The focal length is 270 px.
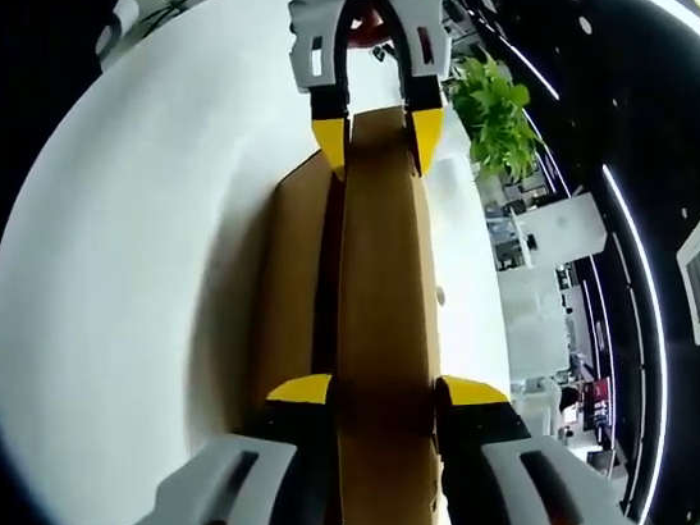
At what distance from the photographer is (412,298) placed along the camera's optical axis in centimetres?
11.9

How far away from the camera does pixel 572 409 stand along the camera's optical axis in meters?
2.07

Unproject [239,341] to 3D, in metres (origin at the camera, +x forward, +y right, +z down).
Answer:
(0.201, -0.090, 0.064)

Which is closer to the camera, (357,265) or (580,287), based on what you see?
(357,265)

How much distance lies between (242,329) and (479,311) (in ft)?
2.03

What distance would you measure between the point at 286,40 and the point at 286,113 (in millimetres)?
196

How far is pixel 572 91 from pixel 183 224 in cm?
519.8

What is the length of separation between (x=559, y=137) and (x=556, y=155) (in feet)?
1.61

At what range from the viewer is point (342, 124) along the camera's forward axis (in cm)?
16.2

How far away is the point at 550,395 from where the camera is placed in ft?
5.79

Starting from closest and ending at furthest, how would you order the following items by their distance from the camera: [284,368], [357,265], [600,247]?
1. [357,265]
2. [284,368]
3. [600,247]

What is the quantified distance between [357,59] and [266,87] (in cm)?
38.4

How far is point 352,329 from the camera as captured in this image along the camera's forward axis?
121mm

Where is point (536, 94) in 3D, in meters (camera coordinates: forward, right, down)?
(3.730, 3.735, -3.486)

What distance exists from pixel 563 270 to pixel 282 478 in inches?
244.73

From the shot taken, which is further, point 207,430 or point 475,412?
point 207,430

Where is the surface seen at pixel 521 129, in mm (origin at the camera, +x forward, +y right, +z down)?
(523, 428, -339)

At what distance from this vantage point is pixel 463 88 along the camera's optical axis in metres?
0.55

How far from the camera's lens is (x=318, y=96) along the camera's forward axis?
153 millimetres

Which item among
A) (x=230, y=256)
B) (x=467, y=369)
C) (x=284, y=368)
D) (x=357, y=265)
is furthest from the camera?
(x=467, y=369)

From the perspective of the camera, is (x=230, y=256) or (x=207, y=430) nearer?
(x=207, y=430)

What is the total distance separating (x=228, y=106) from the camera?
240 mm

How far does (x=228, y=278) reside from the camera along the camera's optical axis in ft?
0.68
